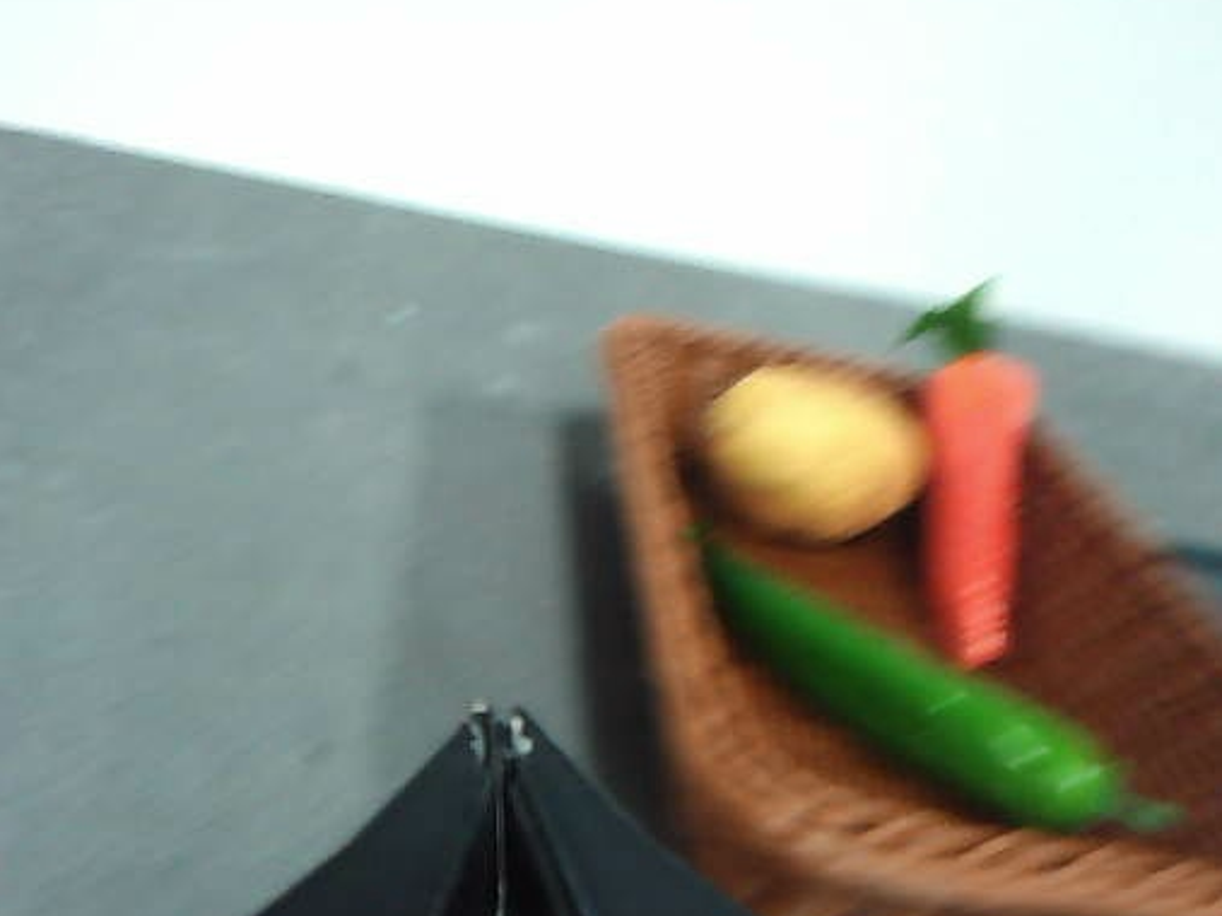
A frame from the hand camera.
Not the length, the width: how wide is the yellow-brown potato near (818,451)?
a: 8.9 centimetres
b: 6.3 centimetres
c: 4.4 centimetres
a
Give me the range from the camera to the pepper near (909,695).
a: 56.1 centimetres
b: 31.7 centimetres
b
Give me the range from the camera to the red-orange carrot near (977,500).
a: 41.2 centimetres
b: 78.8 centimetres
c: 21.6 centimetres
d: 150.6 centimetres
a
